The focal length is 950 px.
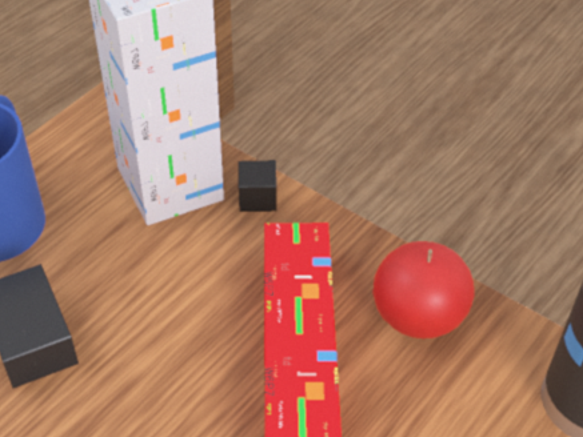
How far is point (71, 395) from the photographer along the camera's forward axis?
0.636 m

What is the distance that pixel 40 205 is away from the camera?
728 mm

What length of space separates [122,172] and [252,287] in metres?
0.158

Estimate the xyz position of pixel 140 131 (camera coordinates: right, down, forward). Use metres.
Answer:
(-0.107, -0.063, 0.670)

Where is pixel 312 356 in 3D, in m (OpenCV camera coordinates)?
(0.014, 0.090, 0.617)

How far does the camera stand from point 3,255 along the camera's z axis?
0.711 m

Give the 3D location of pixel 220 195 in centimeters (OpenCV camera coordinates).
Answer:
(-5.7, -1.9, 75.6)

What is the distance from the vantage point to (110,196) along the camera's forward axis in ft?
2.505

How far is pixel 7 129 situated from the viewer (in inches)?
27.92

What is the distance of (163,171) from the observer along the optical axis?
0.708m

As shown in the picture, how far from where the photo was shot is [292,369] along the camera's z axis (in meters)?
0.610

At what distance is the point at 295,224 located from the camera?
27.33 inches

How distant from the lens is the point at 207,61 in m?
0.655
